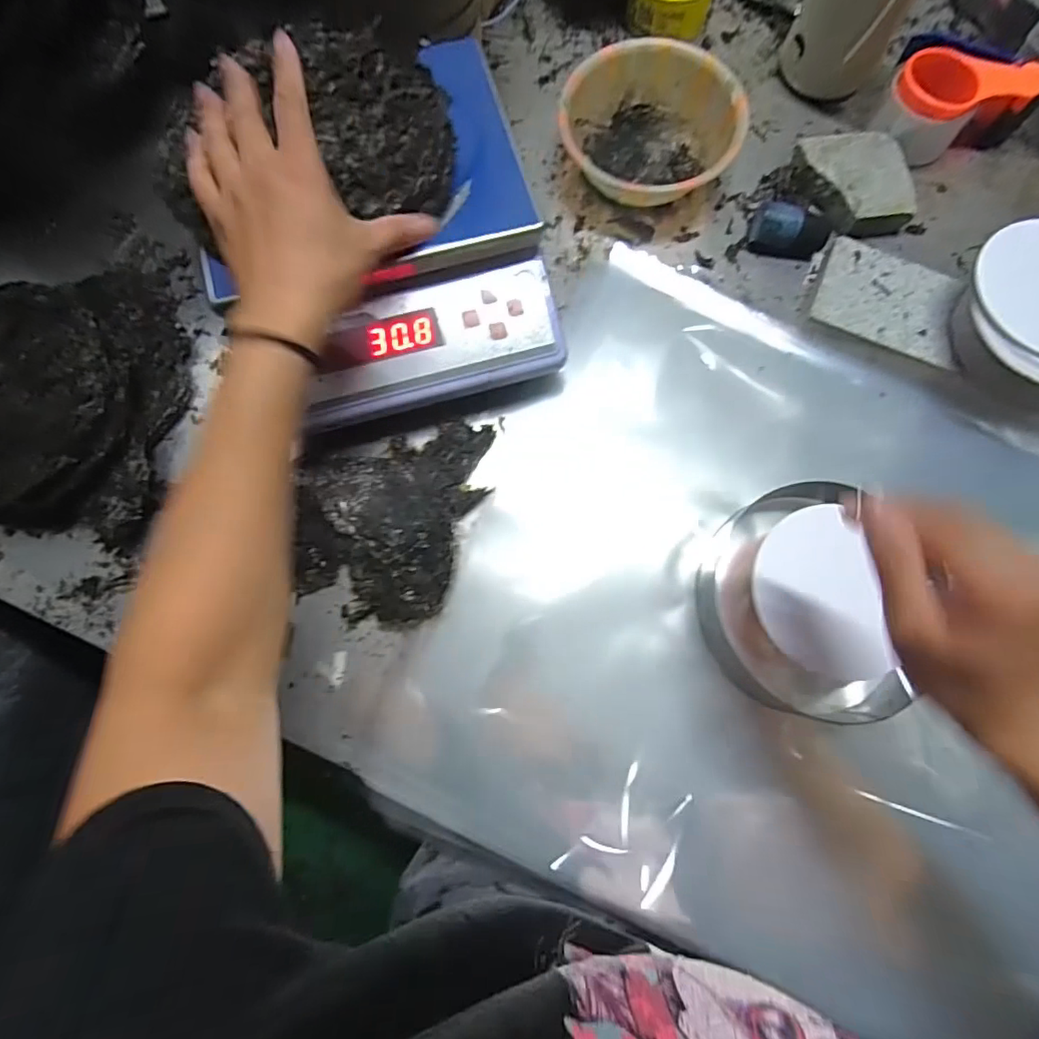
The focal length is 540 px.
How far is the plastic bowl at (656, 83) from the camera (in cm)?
56.0
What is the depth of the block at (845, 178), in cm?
56.8
